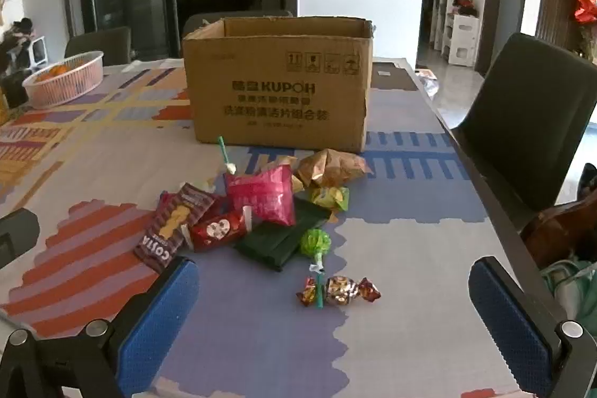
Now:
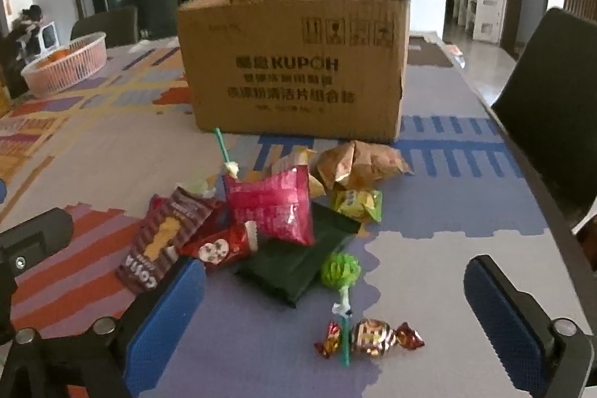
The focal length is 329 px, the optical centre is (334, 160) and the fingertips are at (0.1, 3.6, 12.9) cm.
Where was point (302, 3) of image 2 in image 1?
[287, 39]
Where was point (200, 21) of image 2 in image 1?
[201, 49]
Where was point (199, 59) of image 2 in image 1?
[200, 82]
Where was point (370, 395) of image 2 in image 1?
[339, 334]
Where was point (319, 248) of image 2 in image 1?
[298, 228]
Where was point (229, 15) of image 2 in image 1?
[226, 46]
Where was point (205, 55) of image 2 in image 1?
[205, 78]
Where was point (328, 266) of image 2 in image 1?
[306, 238]
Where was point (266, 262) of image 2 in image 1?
[257, 239]
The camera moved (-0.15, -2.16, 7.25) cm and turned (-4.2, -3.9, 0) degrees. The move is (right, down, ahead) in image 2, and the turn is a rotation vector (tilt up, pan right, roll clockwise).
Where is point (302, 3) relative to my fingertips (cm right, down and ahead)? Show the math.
Match in image 1: (287, 39)
Lens distortion: too large to triangulate
Depth by eye ≈ 26.0 cm
Right of the camera ≈ -2.8 cm
Down from the camera ≈ -13.6 cm
From the fingertips = (right, down, depth) - fingertips = (-2.8, -13.6, 26.0) - (0.1, 3.6, 12.9) = (-2.9, -17.2, 13.1) cm
Is that point where the fingertips would close? no
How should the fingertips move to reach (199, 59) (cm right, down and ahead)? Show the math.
Match in image 1: (200, 82)
Lens distortion: large, but it has little effect on this depth
Without the rotation = (200, 82) rotated by (4.2, 3.9, 0) degrees = (223, 58)
Disparity in x = 223 - 199 = 24 px
Pixels from centre = 223 - 334 = -111 px
Depth = (focal length × move right - pixels from centre × move ahead) / disparity = (329 × (-0.15) - (-111) × 7.25) / 24 = (-49.35 - (-804.75)) / 24 = 755.4 / 24 = 31.5 cm
Right of the camera ≈ -14.4 cm
Down from the camera ≈ -10.6 cm
From the fingertips = (right, down, depth) - fingertips = (-14.4, -10.6, 31.5) - (0.1, 3.6, 12.9) = (-14.5, -14.2, 18.6) cm
Is that point where the fingertips would close? no
